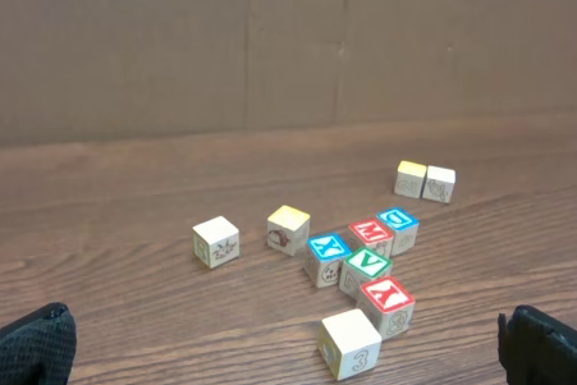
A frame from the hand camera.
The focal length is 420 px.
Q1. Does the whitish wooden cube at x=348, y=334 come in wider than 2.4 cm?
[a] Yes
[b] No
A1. [a] Yes

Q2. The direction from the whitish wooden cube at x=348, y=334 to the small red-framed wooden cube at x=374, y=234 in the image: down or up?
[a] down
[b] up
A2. [b] up

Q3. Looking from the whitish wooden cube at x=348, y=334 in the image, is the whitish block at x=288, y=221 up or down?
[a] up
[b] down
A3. [a] up

